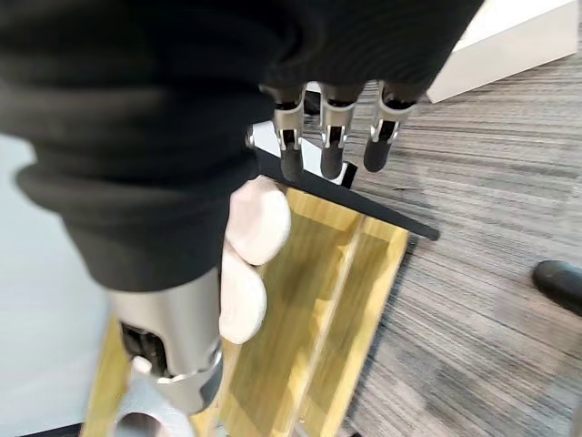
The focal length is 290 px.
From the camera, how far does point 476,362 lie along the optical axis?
0.535m

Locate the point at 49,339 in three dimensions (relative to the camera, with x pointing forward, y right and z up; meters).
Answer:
(0.418, -0.336, -0.160)

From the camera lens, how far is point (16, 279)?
376 mm

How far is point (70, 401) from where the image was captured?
0.459m

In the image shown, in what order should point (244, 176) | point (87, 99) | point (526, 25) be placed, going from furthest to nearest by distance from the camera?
1. point (526, 25)
2. point (244, 176)
3. point (87, 99)

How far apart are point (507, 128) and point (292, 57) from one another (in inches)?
26.89

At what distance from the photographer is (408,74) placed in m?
0.078

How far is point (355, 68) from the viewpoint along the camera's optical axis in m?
0.073

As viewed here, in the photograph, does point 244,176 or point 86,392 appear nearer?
point 244,176

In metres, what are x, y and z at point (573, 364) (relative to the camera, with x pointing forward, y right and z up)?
(0.445, 0.473, -0.215)

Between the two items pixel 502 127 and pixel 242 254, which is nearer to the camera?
pixel 242 254

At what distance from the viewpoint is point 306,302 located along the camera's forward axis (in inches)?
18.86

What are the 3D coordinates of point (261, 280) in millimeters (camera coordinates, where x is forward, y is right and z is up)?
(299, -17, -53)

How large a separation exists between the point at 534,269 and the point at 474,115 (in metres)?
0.330

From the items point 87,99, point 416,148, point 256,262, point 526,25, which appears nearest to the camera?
point 87,99

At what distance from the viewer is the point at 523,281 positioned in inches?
20.03

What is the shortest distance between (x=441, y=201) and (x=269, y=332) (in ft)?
1.500

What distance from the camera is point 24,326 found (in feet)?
1.295

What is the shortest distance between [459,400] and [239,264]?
1.756 feet

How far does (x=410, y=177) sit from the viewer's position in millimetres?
675

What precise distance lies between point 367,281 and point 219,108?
0.599 m

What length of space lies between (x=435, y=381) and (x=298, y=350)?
0.321 meters
